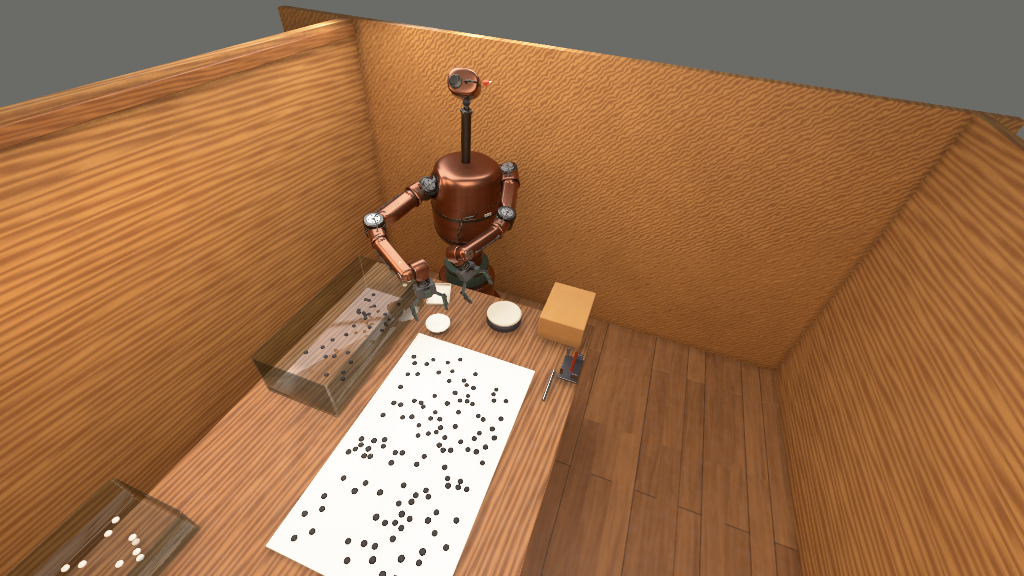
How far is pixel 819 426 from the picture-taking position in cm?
227.9

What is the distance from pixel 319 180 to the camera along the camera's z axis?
2592 millimetres

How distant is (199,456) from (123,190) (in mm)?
1049

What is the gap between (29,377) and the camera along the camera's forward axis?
1505 millimetres

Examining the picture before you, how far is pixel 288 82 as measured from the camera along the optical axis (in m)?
2.190

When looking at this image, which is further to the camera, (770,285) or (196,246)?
(770,285)

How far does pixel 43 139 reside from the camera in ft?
4.497

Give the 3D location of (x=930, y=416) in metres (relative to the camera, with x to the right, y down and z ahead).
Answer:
(1.561, 0.479, 1.587)

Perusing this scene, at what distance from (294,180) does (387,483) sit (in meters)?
1.756

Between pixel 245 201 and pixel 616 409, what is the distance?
7.913 feet

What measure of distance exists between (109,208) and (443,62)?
1.728 metres

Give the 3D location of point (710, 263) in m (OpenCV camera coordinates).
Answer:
(1.241, -0.153, 2.660)

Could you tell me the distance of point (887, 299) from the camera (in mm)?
2024

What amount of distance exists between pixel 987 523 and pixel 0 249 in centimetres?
315.2

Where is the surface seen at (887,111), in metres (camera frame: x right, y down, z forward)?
(1.675, -0.787, 1.898)

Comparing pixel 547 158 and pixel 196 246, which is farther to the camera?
pixel 547 158

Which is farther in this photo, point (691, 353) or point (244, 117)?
point (691, 353)

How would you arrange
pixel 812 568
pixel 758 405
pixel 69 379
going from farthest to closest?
pixel 758 405
pixel 812 568
pixel 69 379

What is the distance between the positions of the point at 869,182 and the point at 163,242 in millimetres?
3272

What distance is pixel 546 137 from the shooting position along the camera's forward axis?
2520 millimetres

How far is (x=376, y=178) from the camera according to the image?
10.303 ft

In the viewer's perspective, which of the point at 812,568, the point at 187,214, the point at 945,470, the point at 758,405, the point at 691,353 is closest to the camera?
the point at 945,470

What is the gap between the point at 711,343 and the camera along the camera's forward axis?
3049 mm
